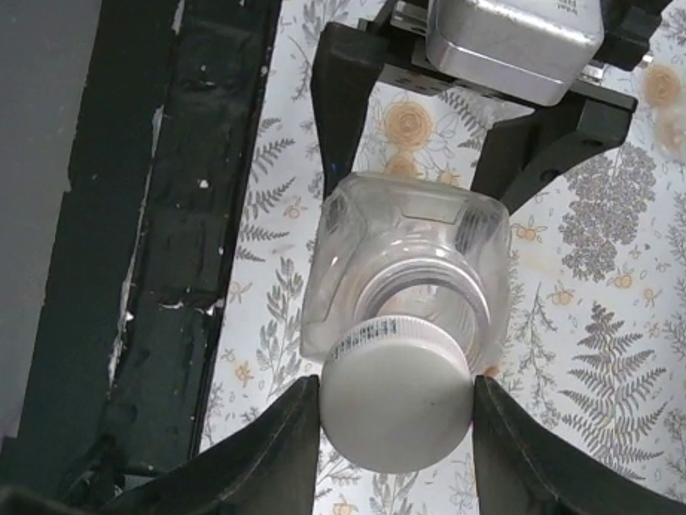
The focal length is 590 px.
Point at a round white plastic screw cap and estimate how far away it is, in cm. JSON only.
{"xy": [393, 395], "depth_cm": 15.1}
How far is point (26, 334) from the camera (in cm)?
41.2
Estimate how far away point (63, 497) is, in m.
0.412
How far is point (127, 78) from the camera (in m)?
0.431
